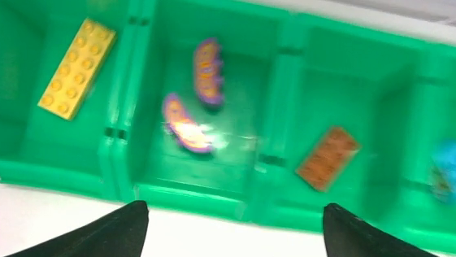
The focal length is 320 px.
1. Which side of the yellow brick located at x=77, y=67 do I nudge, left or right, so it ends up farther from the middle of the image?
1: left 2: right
2
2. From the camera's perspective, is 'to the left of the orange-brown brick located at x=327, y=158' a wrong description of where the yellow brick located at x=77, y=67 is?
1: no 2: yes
1
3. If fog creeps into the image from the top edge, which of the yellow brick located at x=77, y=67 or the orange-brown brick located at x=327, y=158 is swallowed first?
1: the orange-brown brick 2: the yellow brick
2
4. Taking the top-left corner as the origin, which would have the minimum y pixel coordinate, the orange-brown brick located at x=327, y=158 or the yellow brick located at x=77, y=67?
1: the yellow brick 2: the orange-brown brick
1
